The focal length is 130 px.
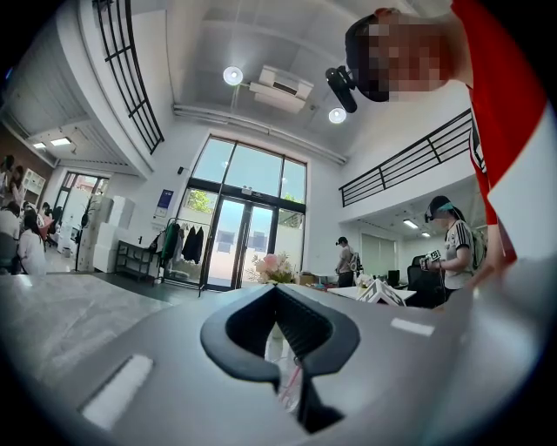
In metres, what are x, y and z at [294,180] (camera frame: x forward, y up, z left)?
(4.153, 1.312, -0.592)

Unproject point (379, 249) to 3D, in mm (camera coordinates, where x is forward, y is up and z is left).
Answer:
(4775, -1239, -4432)

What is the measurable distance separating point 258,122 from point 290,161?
5.354 feet

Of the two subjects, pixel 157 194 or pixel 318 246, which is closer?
pixel 157 194

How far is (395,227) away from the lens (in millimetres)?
4394

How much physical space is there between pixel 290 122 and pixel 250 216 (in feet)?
11.790

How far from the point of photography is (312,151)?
422.0cm

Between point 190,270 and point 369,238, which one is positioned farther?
point 369,238

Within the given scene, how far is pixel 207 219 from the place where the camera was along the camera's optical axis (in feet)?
9.839

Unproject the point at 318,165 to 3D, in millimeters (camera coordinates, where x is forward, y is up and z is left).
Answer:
(4389, 1975, -1524)

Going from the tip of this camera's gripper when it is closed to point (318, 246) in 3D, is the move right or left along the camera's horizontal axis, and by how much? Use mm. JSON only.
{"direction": "right", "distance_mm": 1219}

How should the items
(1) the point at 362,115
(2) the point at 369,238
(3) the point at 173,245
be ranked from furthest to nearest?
(2) the point at 369,238 → (1) the point at 362,115 → (3) the point at 173,245

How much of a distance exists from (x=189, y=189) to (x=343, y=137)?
5.408 m

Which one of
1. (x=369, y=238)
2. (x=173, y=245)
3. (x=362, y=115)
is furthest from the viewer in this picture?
(x=369, y=238)

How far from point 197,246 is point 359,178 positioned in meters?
4.742

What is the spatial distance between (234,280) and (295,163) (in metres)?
4.077

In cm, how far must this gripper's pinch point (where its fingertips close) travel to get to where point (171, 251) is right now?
288.0

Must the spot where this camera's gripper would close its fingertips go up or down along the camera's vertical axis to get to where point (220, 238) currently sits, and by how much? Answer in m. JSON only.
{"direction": "down", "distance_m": 0.364}

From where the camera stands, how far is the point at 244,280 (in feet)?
9.756

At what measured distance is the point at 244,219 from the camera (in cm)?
331.0

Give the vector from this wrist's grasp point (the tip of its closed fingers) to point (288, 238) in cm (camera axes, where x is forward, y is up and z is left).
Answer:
(352.1, -43.0, -32.9)

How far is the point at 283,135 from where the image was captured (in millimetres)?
3685

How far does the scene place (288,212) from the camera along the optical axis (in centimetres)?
380.6

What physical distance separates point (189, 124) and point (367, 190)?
5674 millimetres

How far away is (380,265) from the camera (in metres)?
4.635

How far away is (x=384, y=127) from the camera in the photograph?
9.060ft

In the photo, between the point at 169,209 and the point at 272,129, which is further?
the point at 272,129
